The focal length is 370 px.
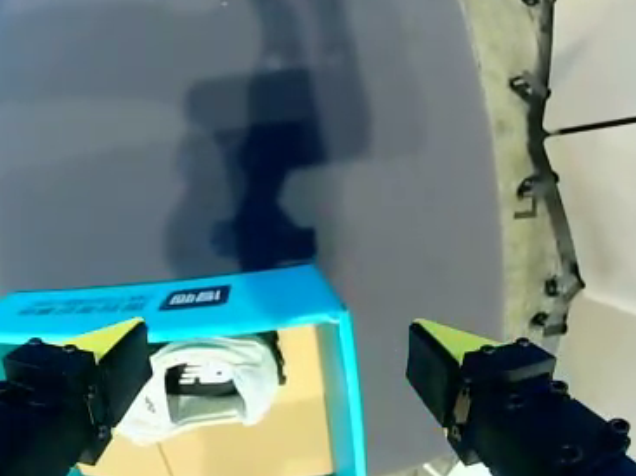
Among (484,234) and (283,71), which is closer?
(283,71)

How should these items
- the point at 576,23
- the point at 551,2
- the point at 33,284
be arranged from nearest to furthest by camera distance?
1. the point at 33,284
2. the point at 576,23
3. the point at 551,2

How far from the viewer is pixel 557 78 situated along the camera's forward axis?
1.082 meters

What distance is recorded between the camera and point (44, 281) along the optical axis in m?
0.330

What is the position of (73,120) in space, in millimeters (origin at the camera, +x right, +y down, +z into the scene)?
(-260, -119, 312)

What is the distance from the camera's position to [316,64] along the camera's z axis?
34.8cm

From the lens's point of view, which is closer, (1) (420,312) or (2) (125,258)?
(2) (125,258)

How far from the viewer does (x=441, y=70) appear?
371mm

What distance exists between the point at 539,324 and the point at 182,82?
1.610m

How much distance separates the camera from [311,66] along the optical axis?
34.7 cm

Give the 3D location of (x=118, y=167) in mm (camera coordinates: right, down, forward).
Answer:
(-203, -68, 329)

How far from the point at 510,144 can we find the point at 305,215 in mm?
1221

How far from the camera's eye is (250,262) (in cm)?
36.4

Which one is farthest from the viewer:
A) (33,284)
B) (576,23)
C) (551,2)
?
(551,2)

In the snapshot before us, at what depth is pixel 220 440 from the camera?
38.5 cm

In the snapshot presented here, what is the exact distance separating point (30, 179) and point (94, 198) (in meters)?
0.091

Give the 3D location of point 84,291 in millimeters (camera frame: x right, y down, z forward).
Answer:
(-242, 65, 326)

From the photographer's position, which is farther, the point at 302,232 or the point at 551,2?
the point at 551,2

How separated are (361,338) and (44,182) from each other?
1.286 feet

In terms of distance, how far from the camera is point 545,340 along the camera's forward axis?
1.341 m

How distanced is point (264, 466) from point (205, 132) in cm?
40.6

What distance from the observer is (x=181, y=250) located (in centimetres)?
35.1

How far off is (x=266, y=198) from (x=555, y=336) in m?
1.529
